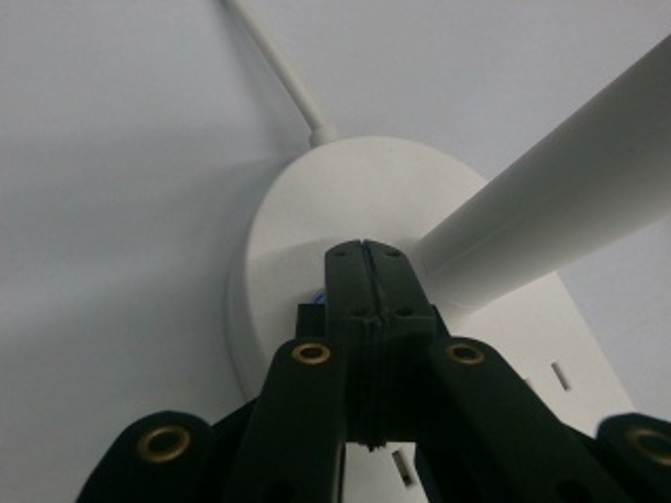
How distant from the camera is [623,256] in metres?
0.212

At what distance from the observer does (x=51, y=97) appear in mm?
139

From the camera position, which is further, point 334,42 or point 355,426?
point 334,42

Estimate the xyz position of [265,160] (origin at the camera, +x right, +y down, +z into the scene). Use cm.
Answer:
(-2.5, -3.2, 15.9)

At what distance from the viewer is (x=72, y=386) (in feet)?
0.365

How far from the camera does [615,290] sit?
201 millimetres

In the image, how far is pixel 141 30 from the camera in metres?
0.162

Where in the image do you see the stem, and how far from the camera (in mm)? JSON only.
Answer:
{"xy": [590, 158], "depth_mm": 70}

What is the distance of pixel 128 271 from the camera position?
0.127 metres

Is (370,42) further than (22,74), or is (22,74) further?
(370,42)

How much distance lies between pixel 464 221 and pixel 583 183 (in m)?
0.020

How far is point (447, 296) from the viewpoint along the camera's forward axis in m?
0.095

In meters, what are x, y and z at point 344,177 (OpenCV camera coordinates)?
(0.003, -0.021, 0.130)

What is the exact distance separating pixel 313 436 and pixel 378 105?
163 millimetres

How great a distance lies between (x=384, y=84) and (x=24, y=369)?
167 millimetres

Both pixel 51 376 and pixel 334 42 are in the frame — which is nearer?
pixel 51 376

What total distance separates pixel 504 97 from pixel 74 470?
0.751 feet

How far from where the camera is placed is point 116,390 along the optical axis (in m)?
0.114
